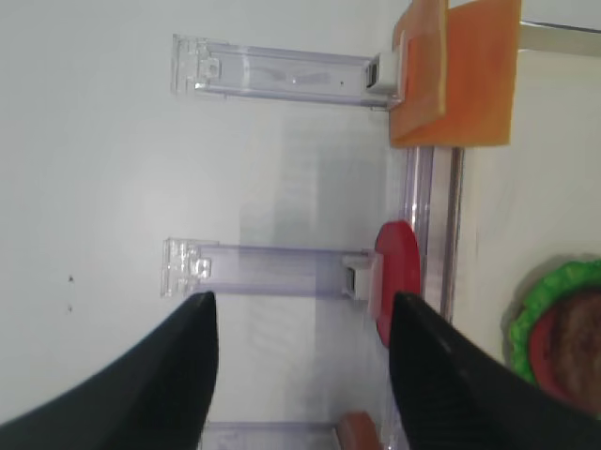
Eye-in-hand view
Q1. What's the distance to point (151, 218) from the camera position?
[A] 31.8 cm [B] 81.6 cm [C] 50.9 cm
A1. A

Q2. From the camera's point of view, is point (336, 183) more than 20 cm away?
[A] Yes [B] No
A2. A

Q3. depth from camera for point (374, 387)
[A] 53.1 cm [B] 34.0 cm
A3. B

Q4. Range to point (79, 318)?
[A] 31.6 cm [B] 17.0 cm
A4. A

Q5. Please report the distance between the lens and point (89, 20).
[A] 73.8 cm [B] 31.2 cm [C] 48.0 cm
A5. B

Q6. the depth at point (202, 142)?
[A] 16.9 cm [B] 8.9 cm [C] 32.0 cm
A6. C

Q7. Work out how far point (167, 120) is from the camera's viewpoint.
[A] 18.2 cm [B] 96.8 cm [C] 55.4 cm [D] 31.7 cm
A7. D

